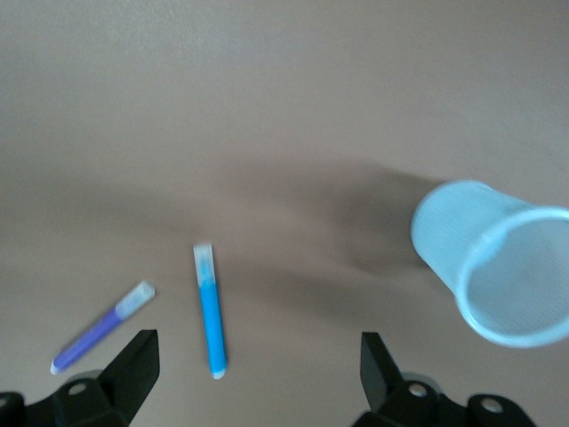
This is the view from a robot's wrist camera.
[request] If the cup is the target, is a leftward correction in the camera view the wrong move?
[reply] yes
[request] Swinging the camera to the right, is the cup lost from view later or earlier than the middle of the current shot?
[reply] later
